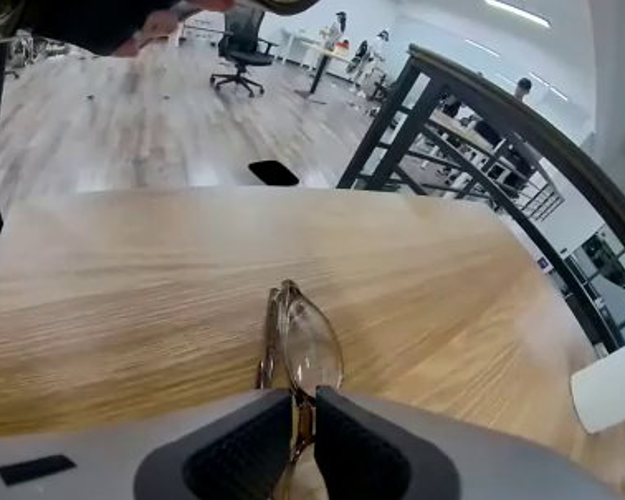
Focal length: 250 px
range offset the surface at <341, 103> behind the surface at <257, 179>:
2.85 m.
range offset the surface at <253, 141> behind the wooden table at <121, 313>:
1.84 m.
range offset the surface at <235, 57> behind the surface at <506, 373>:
2.07 m.
